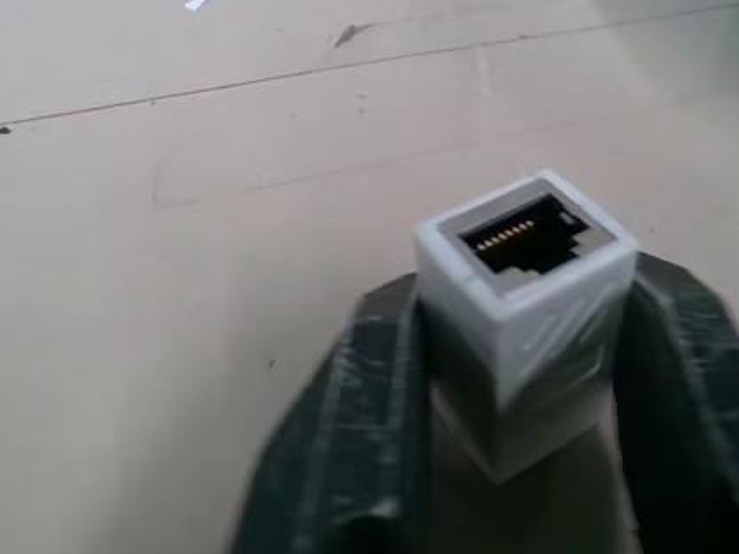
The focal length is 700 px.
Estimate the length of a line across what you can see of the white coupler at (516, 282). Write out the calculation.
Physical size ≈ 3.2 cm
Opposite edges: (480, 199), (583, 433)
Size in pixels = √((583 - 480)² + (433 - 199)²) = 256 px
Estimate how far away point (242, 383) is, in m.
0.10
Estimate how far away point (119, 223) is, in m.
0.13
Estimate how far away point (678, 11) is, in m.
0.19
